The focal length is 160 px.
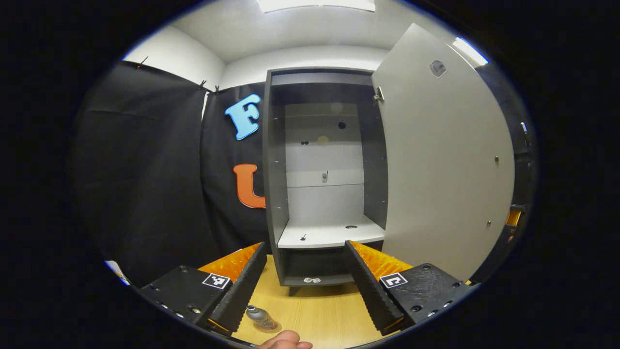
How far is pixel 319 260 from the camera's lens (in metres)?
0.56

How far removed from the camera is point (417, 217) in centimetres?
26.3

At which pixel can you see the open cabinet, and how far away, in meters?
(322, 165), 0.636 meters

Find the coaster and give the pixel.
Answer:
(267,327)

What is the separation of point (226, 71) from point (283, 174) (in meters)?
1.28

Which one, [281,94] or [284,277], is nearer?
[284,277]

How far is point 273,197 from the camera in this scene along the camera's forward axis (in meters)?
0.41

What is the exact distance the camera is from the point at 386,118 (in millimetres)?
377

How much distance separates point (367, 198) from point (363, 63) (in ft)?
4.13

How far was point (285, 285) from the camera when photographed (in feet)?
1.30

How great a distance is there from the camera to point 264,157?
1.213ft

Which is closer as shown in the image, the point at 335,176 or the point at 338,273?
the point at 338,273

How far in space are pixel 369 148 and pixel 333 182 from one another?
0.22 m

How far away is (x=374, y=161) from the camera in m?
0.52

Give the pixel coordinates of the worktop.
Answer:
(319, 315)

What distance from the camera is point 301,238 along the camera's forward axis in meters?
0.44

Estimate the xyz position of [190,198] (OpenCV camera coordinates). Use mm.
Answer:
(-697, 145, 703)

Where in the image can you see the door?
(441,160)

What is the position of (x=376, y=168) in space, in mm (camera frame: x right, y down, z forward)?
(236, -32, 505)

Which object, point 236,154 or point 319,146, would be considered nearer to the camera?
point 319,146

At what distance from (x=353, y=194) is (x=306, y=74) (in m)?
0.56
